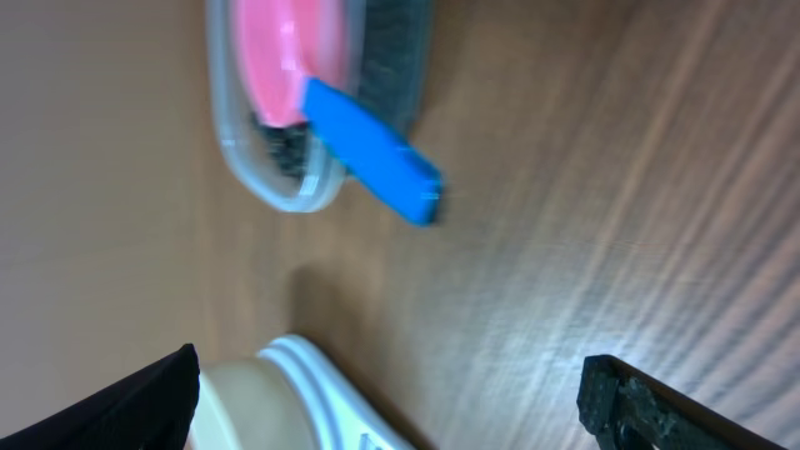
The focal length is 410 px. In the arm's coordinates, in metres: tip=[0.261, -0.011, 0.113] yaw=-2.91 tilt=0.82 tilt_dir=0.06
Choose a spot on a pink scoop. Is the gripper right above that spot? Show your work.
Pink scoop: at (313, 55)
Going straight down, the gripper lands at: (600, 249)
Error right in the image ≈ -0.098 m
Error up in the image ≈ 0.078 m
Image right, in the arm's axes = (cos(yaw), sin(yaw)) = (cos(-2.91), sin(-2.91)) = (-0.973, -0.230)
Image up, in the arm's axes = (-sin(yaw), cos(yaw)) = (0.230, -0.973)
Move = error right × image right + error up × image up = -0.098 × (-0.973, -0.230) + 0.078 × (0.230, -0.973) = (0.113, -0.053) m
Goal = tip + move = (0.261, -0.011) + (0.113, -0.053) = (0.374, -0.064) m
Length of the move = √(0.113² + (-0.053)²) = 0.125 m
Lined up (within 0.02 m)? 0.125 ≥ 0.02, so no
